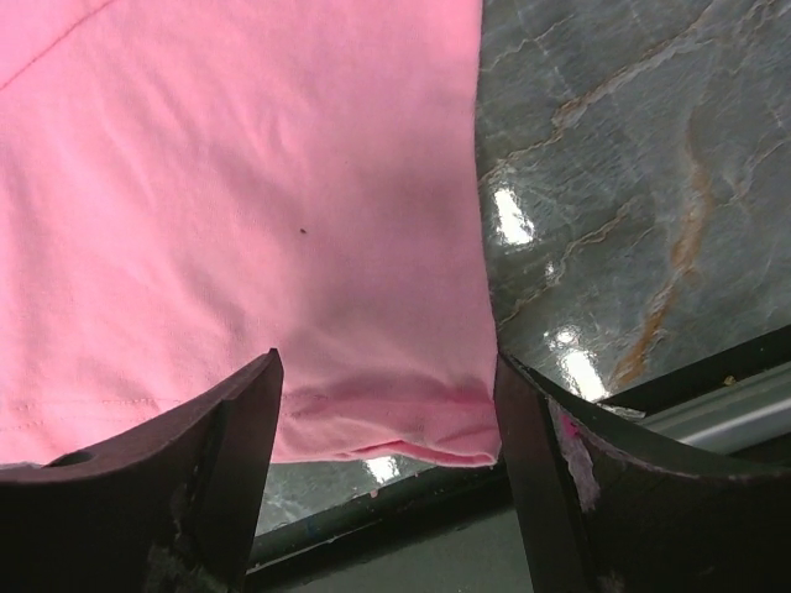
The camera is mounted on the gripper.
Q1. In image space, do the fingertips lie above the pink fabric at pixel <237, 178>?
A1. No.

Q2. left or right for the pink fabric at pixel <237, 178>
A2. Left.

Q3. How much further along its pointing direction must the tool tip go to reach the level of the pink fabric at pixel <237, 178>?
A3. About 1.7 in.

